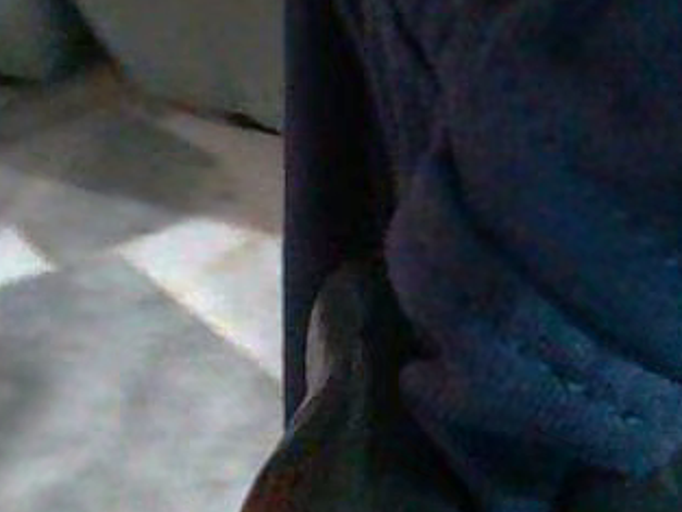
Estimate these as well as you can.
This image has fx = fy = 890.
The depth of point [199, 66] minus the depth of point [458, 1] comes out to 851mm.
Behind point [611, 295], at a greater camera distance, sits point [29, 351], by 848mm.
Point [83, 5] lies at roughly 913mm from the camera.
